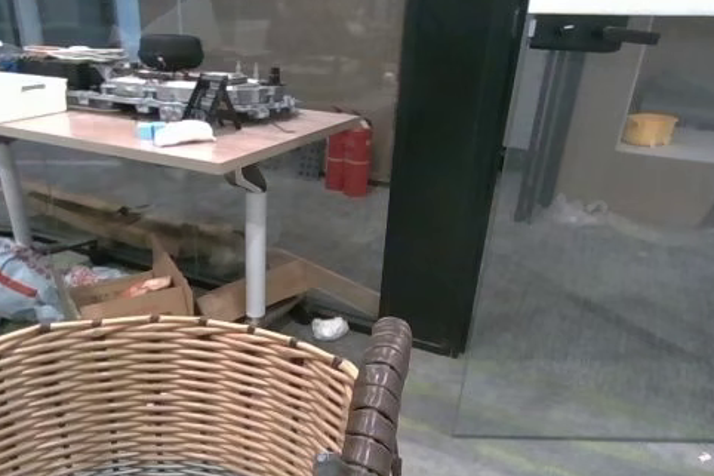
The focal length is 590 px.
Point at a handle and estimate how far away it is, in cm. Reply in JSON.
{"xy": [371, 445], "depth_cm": 14.1}
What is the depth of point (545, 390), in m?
1.493
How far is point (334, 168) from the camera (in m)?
1.902
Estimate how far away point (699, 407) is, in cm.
149.9
